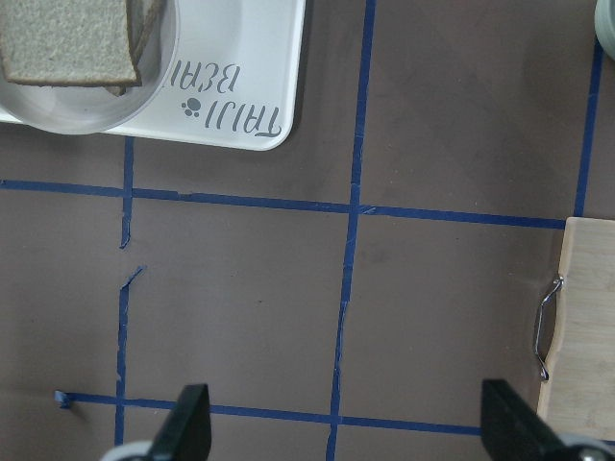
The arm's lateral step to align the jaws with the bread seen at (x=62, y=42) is 213 mm left.
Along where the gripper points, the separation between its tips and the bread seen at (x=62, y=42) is 223 mm.
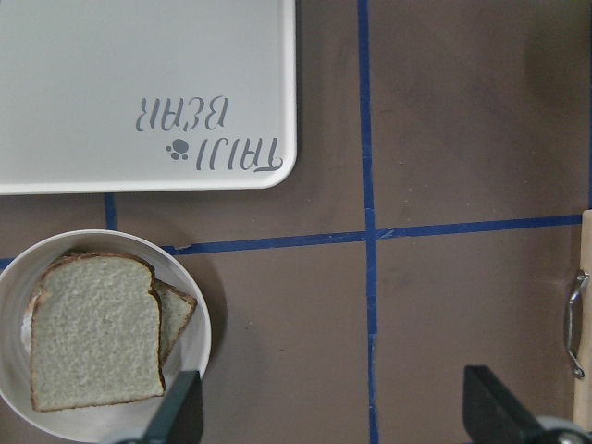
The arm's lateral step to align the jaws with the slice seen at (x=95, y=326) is 185 mm left.
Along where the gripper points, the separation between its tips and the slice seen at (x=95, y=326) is 201 mm.
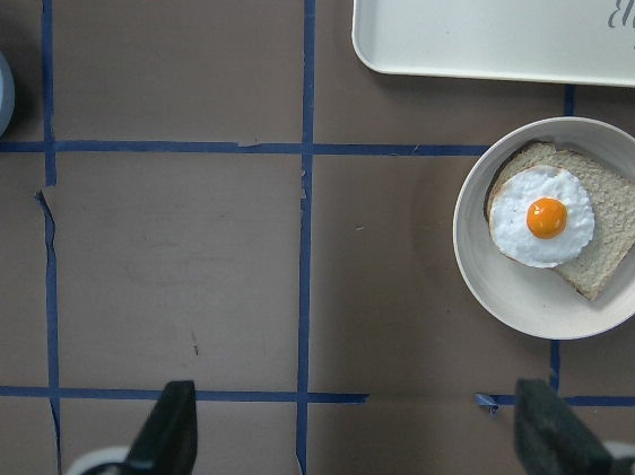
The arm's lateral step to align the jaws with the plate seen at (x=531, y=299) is 192 mm right.
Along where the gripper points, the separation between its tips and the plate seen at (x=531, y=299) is 325 mm.
